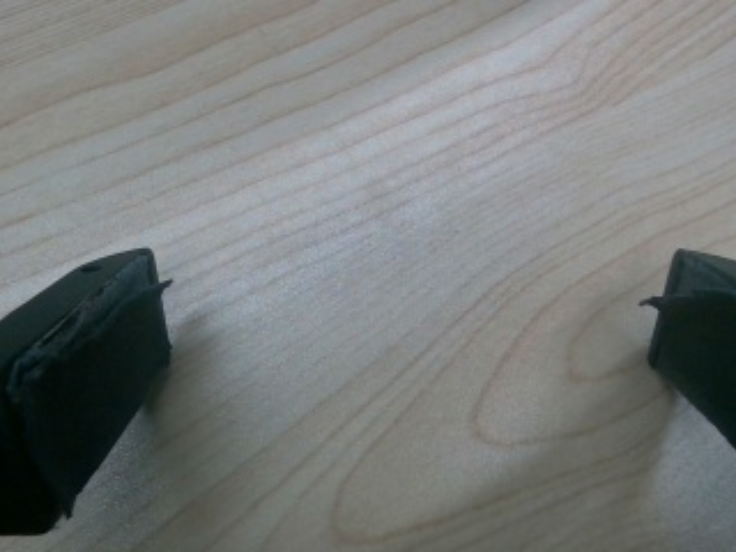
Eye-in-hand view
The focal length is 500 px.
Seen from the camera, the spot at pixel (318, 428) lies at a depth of 9.2 centimeters.
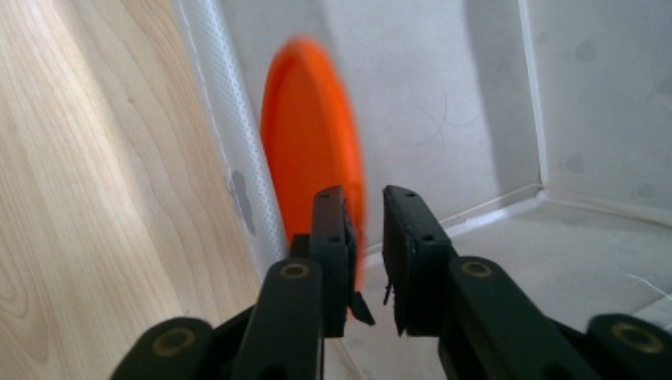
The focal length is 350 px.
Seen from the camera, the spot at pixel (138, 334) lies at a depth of 26.6 centimeters.
